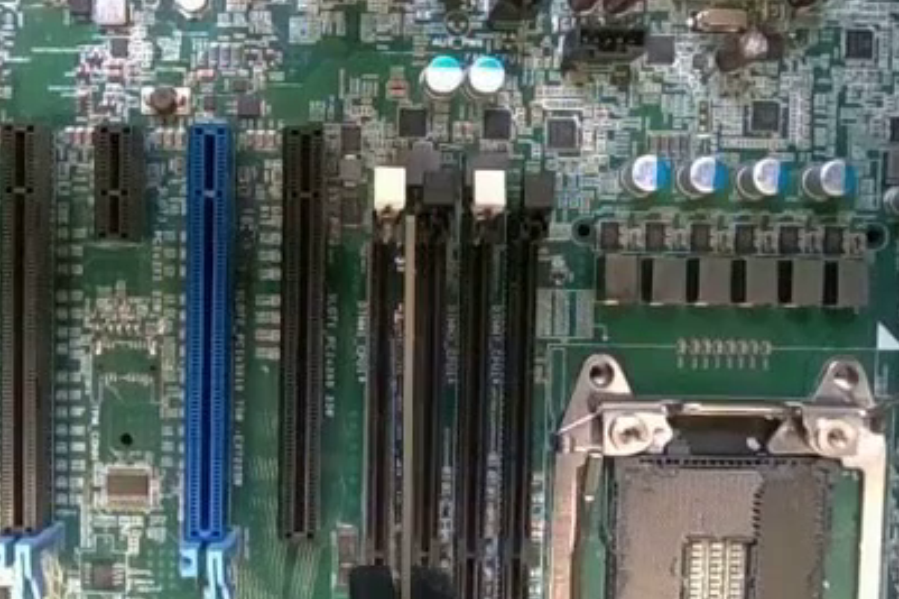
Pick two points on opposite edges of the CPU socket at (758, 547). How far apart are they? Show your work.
Physical size ≈ 7.8 cm
Endpoints: (549, 542), (885, 551)
Apparent size = √((885 - 549)² + (551 - 542)²) = 336 px
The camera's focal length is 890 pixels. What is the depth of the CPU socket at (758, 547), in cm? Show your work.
Depth = focal length × physical size / apparent size = 890 × 7.8 / 336 = 20.7 cm
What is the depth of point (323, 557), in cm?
20.2
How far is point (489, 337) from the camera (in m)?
0.197
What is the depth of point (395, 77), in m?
0.198
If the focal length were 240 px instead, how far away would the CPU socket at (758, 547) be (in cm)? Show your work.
Depth = focal length × physical size / apparent size = 240 × 7.8 / 336 = 5.6 cm
